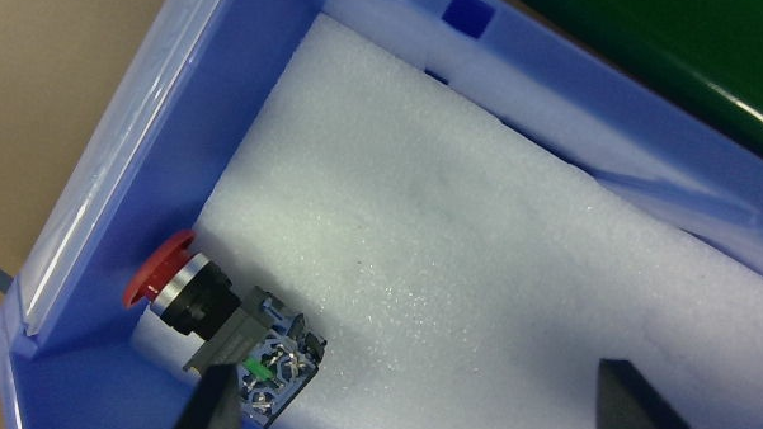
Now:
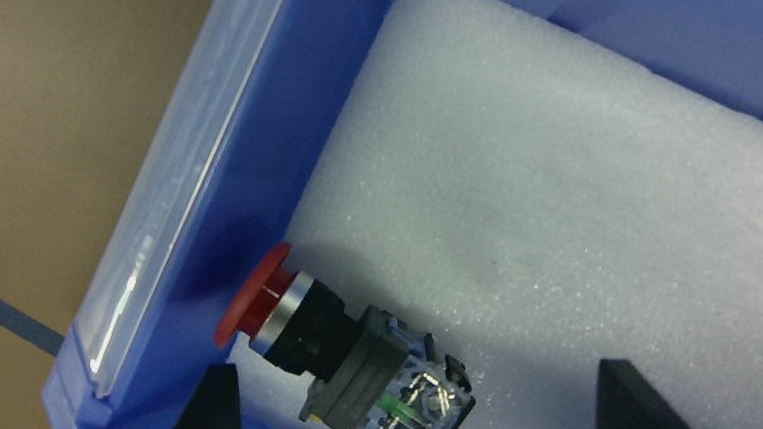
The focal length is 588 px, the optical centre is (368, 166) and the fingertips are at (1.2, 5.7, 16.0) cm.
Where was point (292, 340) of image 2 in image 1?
[181, 307]
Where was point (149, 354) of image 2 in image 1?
[70, 306]
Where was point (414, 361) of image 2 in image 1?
[275, 335]
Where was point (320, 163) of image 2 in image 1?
[229, 167]
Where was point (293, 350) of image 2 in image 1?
[181, 315]
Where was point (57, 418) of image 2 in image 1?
out of view
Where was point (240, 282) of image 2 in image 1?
[146, 257]
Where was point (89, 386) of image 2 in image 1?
[22, 325]
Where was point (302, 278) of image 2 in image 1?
[199, 259]
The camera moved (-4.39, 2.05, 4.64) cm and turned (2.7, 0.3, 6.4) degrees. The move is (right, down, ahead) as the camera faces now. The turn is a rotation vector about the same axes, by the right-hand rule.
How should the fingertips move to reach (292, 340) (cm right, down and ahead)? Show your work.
Match in image 1: (181, 307)
Lens distortion: small
Without the rotation = (181, 307) rotated by (-2.7, -0.3, -6.4) degrees = (194, 357)
Shift in x = 194 − 292 = -98 px
Pixels from centre = 194 − 368 = -174 px
Depth = (focal length × move right − pixels from centre × move ahead) ÷ shift = (588 × (-4.39) − (-174) × 4.64) ÷ (-98) = (-2581.32 − (-807.36)) ÷ (-98) = -1773.96 ÷ (-98) = 18.1 cm
Right of the camera = (x − centre x) × depth ÷ focal length = (292 − 368) × 18.1 ÷ 588 = -2.3 cm
Down from the camera = (y − centre y) × depth ÷ focal length = (340 − 166) × 18.1 ÷ 588 = 5.4 cm
From the fingertips = (right, down, depth) − fingertips = (-2.3, 5.4, 18.1) − (1.2, 5.7, 16.0) = (-3.5, -0.3, 2.1) cm
Would closing now pinch that exact spot? no
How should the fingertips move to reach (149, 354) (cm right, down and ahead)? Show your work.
Match in image 1: (70, 306)
Lens distortion: small
Without the rotation = (70, 306) rotated by (-2.7, -0.3, -6.4) degrees = (81, 369)
Shift in x = 81 − 149 = -68 px
Pixels from centre = 81 − 368 = -287 px
Depth = (focal length × move right − pixels from centre × move ahead) ÷ shift = (588 × (-4.39) − (-287) × 4.64) ÷ (-68) = (-2581.32 − (-1331.68)) ÷ (-68) = -1249.64 ÷ (-68) = 18.4 cm
Right of the camera = (x − centre x) × depth ÷ focal length = (149 − 368) × 18.4 ÷ 588 = -6.9 cm
Down from the camera = (y − centre y) × depth ÷ focal length = (354 − 166) × 18.4 ÷ 588 = 5.9 cm
From the fingertips = (right, down, depth) − fingertips = (-6.9, 5.9, 18.4) − (1.2, 5.7, 16.0) = (-8.1, 0.2, 2.4) cm
Would closing now pinch that exact spot? no
